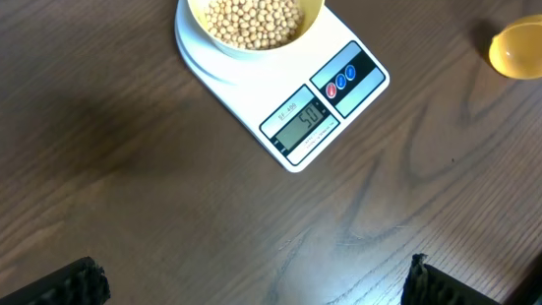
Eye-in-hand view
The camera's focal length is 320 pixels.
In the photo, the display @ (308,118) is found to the right of the gripper.
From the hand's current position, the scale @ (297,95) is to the right.
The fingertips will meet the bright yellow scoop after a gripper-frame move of 29.0 cm right, 4.2 cm up and 28.8 cm forward.
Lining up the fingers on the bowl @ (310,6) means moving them 4.9 cm right and 7.7 cm up.
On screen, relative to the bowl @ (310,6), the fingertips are lower.
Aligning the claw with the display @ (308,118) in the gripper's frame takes 5.2 cm right and 2.6 cm down.
